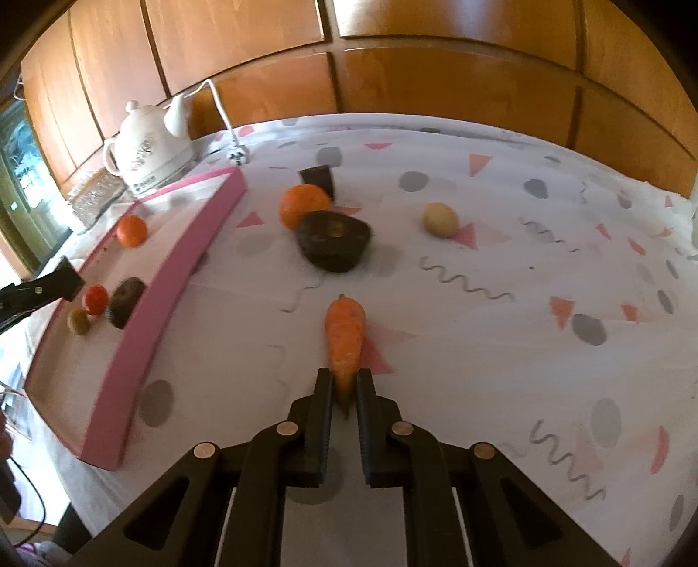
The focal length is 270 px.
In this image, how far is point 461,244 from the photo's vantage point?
0.181 m

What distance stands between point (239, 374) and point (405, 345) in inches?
3.59

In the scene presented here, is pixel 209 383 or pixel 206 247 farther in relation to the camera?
pixel 206 247

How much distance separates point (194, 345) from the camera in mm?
150

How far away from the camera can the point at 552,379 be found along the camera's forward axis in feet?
0.363

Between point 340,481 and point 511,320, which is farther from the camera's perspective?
point 511,320

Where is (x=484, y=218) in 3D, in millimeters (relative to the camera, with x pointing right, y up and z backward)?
(120, 72, -196)

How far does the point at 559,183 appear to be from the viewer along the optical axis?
19.8cm

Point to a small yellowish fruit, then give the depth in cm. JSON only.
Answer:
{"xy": [441, 219], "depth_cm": 18.0}

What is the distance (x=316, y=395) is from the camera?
9.8cm

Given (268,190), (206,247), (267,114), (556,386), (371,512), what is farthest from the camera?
(267,114)

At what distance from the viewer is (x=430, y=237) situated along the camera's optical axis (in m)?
0.189

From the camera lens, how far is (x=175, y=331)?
15.8 centimetres

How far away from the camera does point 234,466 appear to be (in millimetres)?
64

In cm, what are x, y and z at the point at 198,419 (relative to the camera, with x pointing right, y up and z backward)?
(-7.8, -6.2, -12.0)

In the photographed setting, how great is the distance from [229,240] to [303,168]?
0.129m

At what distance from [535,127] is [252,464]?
0.494 metres

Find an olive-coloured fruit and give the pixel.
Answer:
(79, 322)

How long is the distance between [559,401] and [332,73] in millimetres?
482

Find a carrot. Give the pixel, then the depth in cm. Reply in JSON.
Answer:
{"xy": [345, 332], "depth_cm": 13.0}
